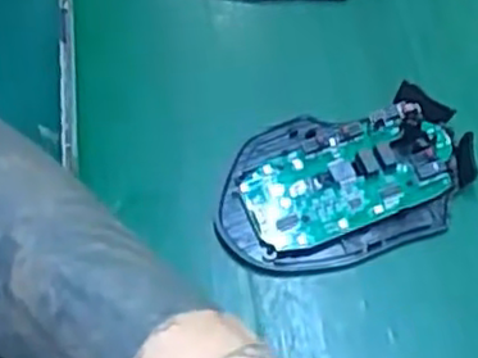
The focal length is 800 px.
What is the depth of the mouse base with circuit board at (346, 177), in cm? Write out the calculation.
Opposite edges: (216, 228), (474, 142)
Real size ≈ 12.2 cm
Size in the image = √((474 − 216)² + (228 − 142)²) = 272 px
Distance from the camera = focal length × real size / size in the image = 800 × 12.2 / 272 = 35.9 cm
